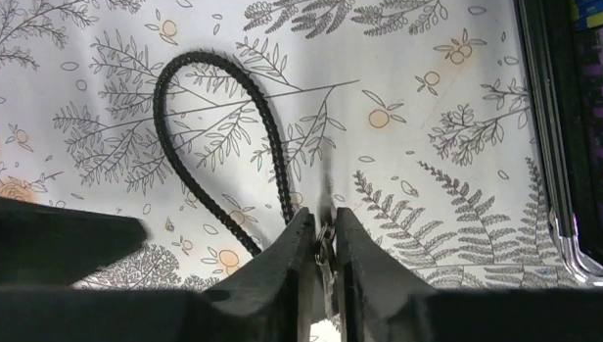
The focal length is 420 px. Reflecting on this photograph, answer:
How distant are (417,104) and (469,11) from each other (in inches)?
1.62

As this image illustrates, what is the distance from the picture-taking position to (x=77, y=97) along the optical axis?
0.755ft

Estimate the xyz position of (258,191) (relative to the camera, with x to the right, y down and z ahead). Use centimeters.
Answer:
(-2.0, 1.0, 21.1)

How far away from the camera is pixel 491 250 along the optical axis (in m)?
0.182

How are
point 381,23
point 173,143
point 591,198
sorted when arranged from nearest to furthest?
point 591,198 → point 381,23 → point 173,143

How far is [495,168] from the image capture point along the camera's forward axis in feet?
0.566

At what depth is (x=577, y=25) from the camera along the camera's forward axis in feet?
0.407

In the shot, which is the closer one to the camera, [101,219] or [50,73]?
[101,219]

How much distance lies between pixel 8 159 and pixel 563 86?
0.287m

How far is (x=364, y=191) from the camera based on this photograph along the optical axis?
0.193m

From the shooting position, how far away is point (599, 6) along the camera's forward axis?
115 millimetres

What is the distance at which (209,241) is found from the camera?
22.7 centimetres

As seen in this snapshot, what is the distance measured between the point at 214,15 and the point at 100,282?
17.3 centimetres

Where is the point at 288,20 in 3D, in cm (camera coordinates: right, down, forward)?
(-0.5, -6.6, 18.4)

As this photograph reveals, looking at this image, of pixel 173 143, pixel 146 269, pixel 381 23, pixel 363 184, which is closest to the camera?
pixel 381 23

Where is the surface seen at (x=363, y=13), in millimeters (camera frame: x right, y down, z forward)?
(26, -65, 174)

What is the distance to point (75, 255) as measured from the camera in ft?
0.634

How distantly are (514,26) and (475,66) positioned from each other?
0.020m

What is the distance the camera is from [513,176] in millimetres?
171

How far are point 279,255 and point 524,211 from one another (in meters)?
0.123

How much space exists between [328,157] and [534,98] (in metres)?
0.089

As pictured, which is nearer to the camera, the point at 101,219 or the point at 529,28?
the point at 529,28

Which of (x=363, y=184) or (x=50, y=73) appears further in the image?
(x=50, y=73)
